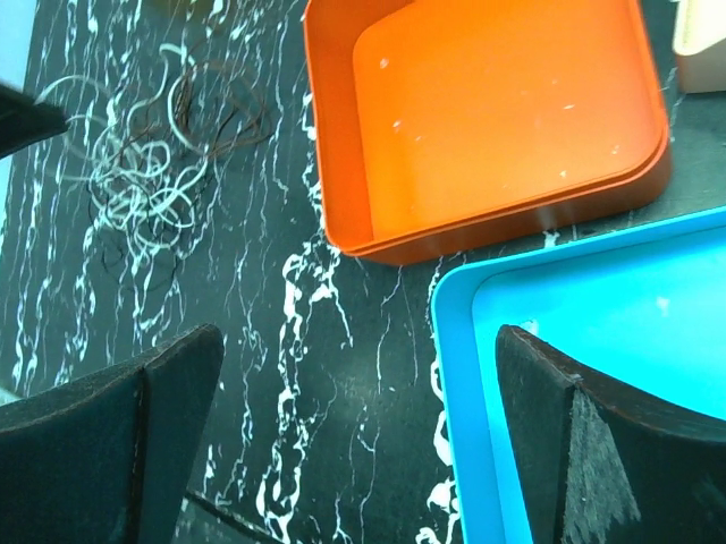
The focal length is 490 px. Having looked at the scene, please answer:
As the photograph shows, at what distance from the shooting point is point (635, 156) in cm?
25.4

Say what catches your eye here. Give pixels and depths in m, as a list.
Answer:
- light blue tray (444, 306): 0.261 m

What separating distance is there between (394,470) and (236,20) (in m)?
0.413

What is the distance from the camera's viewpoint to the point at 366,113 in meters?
0.359

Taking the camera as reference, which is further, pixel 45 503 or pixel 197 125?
pixel 197 125

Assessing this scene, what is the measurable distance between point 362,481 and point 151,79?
460 millimetres

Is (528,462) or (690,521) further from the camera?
(528,462)

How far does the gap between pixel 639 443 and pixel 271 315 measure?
348 mm

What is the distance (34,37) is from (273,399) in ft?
2.212

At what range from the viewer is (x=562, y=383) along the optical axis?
3.71 inches

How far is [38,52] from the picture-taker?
2.306 ft

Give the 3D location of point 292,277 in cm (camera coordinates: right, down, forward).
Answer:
(-5.5, 0.4, 38.9)

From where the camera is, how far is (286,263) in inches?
15.49

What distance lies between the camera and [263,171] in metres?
0.419

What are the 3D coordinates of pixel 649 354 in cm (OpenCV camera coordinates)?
(14.5, 4.2, 24.2)

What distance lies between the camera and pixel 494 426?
28.2 cm

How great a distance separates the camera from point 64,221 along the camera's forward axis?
24.01 inches

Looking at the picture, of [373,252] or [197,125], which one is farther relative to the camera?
[197,125]
